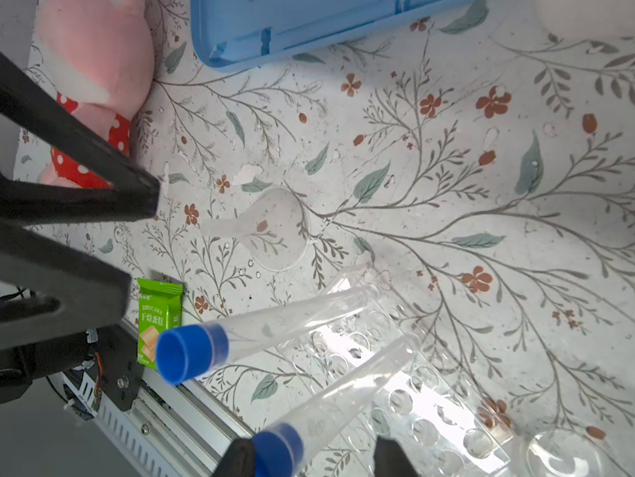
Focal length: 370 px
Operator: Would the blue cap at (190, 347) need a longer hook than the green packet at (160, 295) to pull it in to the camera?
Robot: no
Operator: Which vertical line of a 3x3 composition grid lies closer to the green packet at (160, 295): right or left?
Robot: left
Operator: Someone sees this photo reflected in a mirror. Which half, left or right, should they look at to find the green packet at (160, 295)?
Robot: right
